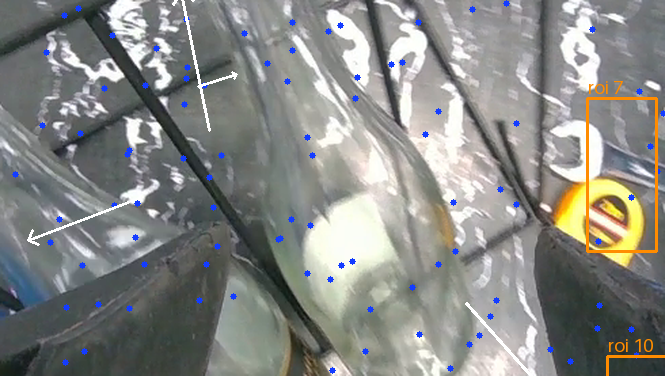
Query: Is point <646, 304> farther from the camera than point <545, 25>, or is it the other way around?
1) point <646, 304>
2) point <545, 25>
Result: 2)
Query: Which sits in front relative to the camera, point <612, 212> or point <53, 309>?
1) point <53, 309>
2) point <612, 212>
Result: 1)
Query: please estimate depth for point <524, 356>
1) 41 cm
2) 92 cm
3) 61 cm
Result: 1)
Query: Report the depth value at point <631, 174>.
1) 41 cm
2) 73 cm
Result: 1)
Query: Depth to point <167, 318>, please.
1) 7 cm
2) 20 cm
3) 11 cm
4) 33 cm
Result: 3)
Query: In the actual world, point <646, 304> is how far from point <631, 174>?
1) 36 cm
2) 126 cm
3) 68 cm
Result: 1)
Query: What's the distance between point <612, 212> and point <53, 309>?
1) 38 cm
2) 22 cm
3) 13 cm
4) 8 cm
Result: 1)
